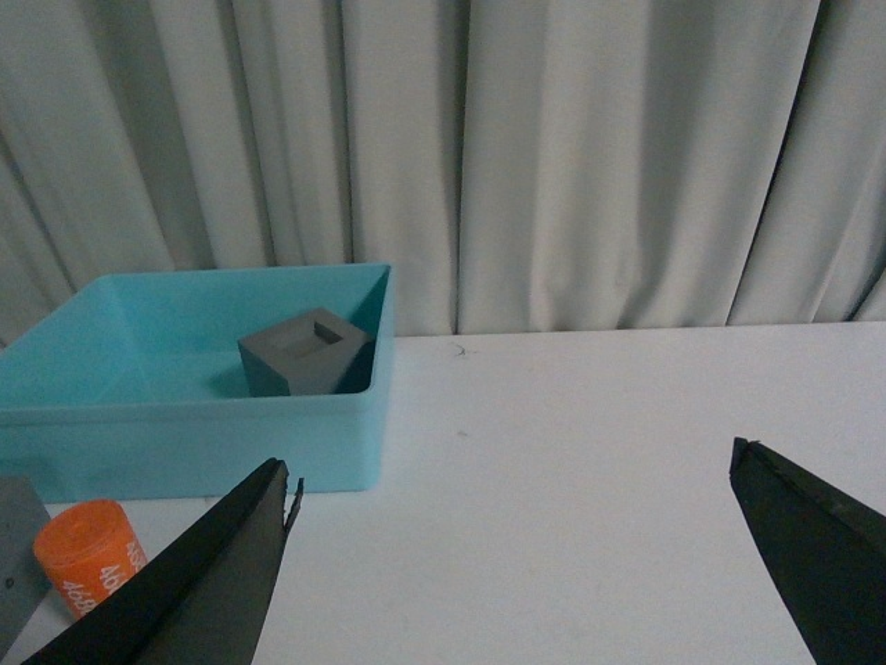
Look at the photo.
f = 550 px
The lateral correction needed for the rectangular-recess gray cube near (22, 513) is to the left.
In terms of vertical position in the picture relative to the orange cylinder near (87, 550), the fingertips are further up.
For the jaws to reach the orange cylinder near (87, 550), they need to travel 21 centimetres to the left, 19 centimetres down and 13 centimetres forward.
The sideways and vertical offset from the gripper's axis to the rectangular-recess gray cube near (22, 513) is 28 centimetres to the left and 20 centimetres down.
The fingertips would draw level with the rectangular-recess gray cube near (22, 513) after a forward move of 17 centimetres.
